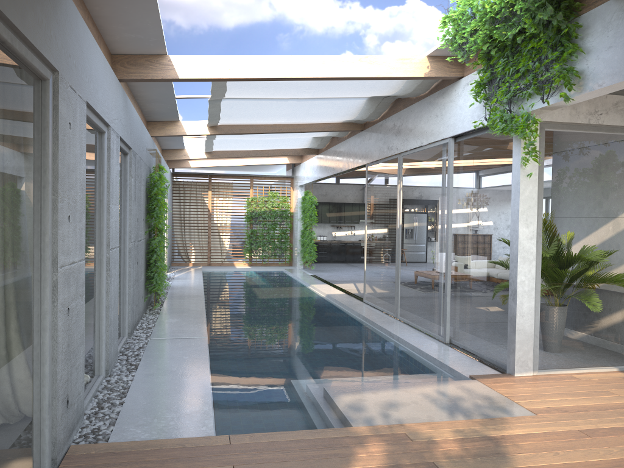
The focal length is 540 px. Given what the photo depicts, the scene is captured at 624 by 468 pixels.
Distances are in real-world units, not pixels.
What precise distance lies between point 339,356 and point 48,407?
3.88 metres

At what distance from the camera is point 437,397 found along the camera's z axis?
16.1 ft

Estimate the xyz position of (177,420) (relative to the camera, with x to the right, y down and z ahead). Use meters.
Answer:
(-1.06, 1.47, 4.25)

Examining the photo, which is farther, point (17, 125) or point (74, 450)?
point (74, 450)

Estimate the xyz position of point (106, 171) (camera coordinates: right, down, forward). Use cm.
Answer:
(-202, -61, 532)

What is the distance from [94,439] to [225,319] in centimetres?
511

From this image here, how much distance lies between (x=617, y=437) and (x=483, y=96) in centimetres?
364

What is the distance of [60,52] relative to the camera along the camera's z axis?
337 cm

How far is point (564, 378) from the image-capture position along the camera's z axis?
5572 millimetres

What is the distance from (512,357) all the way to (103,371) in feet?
13.6

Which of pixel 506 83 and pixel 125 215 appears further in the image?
pixel 125 215

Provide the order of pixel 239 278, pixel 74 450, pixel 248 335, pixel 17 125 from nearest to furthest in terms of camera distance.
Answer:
pixel 17 125 < pixel 74 450 < pixel 248 335 < pixel 239 278

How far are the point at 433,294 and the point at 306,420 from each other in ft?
11.8

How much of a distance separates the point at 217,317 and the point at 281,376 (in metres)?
3.62

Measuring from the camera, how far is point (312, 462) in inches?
139

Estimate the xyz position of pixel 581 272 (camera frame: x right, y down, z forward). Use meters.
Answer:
(2.89, 0.41, 5.80)

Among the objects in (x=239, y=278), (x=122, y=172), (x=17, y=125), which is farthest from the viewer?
(x=239, y=278)

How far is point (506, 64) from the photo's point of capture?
5.60 metres

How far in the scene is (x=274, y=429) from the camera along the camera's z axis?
430cm

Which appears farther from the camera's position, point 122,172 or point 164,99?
point 164,99

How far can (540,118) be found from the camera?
512 cm

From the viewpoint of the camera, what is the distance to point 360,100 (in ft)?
29.8

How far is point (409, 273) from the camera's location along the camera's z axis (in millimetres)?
8459
